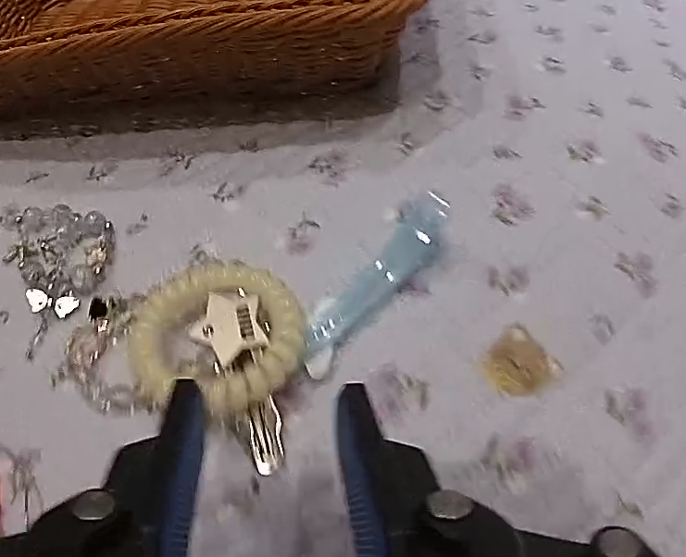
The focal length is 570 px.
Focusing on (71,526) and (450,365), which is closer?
(71,526)

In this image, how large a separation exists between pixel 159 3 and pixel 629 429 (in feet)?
1.116

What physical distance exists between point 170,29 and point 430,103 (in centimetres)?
11.6

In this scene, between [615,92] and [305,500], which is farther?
[615,92]

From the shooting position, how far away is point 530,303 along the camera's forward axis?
175 mm

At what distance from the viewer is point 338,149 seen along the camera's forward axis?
23.0cm

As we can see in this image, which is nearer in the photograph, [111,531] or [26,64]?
[111,531]

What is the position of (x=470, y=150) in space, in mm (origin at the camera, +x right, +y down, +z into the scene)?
(52, -51, 222)

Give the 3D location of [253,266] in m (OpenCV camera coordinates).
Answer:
(-0.031, -0.004, 0.197)

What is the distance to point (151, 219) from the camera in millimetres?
216

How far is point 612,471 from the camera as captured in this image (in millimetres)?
139

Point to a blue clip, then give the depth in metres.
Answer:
[388, 267], 0.190 metres

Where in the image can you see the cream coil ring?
(154, 334)

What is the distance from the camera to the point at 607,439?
0.477ft

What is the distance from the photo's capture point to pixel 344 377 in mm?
165

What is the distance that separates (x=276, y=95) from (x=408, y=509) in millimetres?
218

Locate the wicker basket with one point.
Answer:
(180, 6)

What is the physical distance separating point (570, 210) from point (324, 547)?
14.3 cm

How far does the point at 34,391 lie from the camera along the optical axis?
0.544 ft

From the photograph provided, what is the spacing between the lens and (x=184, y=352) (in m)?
0.171
